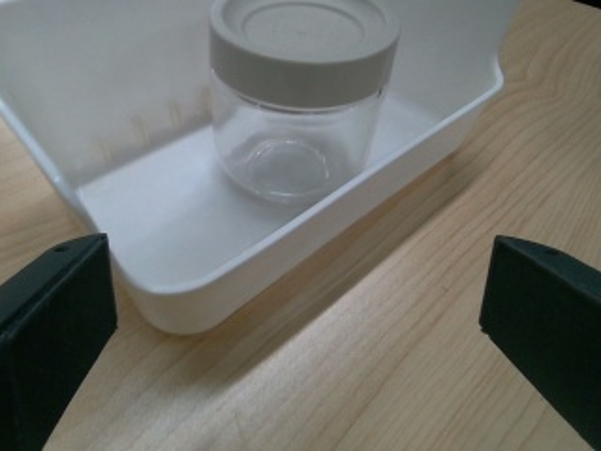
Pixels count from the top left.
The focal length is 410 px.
Give the depth of the jar located at (292, 113) relative to the camera. Answer in cm. Leave out the unit.
Answer: 15.8
Distance, the tray located at (184, 290) to the jar located at (292, 113), in cm? Leave out the unit.
Answer: 7.9
Which lies at the greater depth: the spot at pixel (339, 254) or the spot at pixel (226, 40)?
Answer: spot at pixel (339, 254)
Let me know the depth of the tray located at (184, 290). Answer in cm. Leave out the unit.
Answer: 12.6
